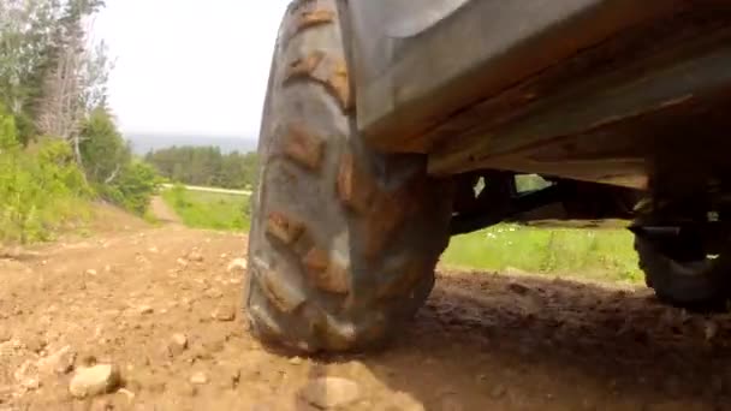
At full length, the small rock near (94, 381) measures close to 0.05m.
